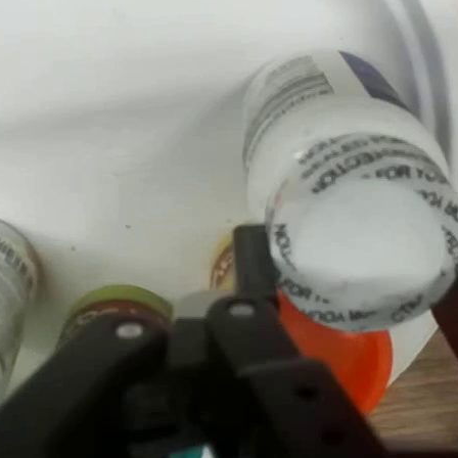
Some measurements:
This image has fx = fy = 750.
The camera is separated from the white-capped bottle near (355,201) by 14.3 cm.
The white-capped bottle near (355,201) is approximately 3.9 cm in width.
